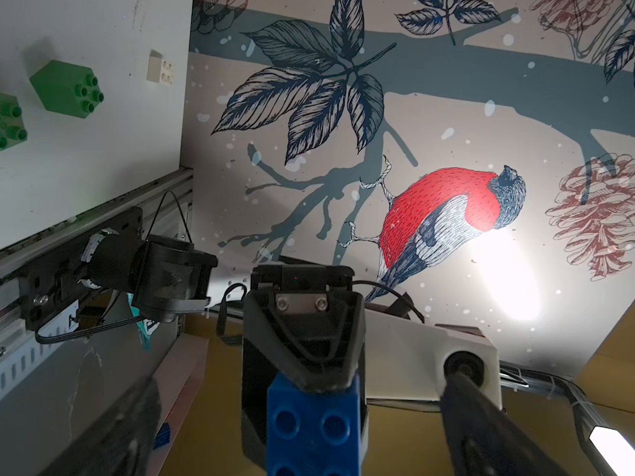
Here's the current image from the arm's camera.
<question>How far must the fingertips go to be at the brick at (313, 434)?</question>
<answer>Close to 0.025 m.</answer>
